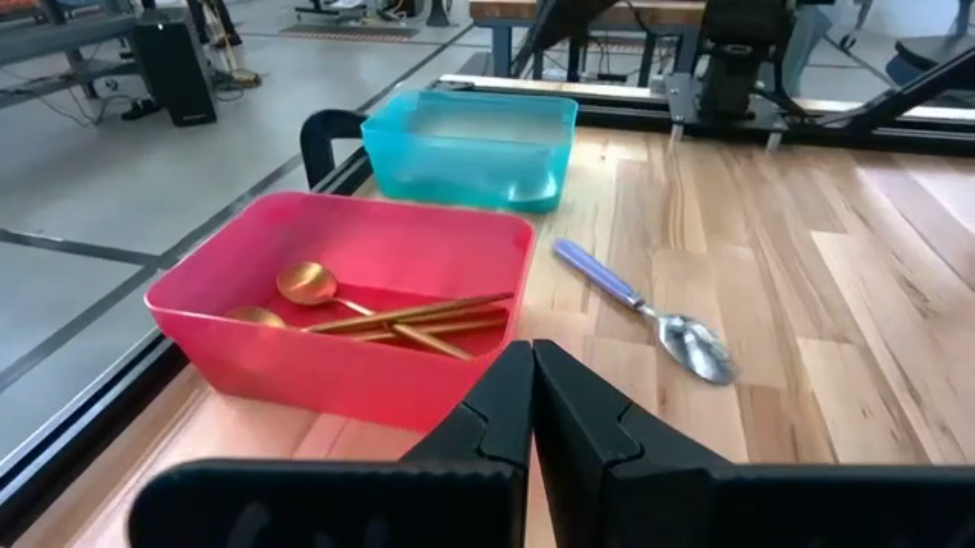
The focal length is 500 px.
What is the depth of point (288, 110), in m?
3.152
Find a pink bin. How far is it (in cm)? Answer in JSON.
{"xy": [412, 256], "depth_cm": 33.5}
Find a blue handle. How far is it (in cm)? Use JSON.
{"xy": [570, 251], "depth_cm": 37.7}
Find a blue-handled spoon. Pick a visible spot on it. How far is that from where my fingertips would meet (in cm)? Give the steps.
Where the fingertips would meet: at (536, 364), depth ~ 11.0 cm
Blue-handled spoon: at (692, 343), depth ~ 30.5 cm
Forward = object depth - fingertip depth = 30.5 - 11.0 = 19.5 cm
Right of the fingertips ~ 11.5 cm
Down from the fingertips ~ 2.1 cm
Distance = sqrt(forward**2 + right**2 + down**2) = sqrt(19.5**2 + 11.5**2 + 2.1**2) = 22.7 cm
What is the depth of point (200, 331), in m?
0.235
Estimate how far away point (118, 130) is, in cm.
290.9
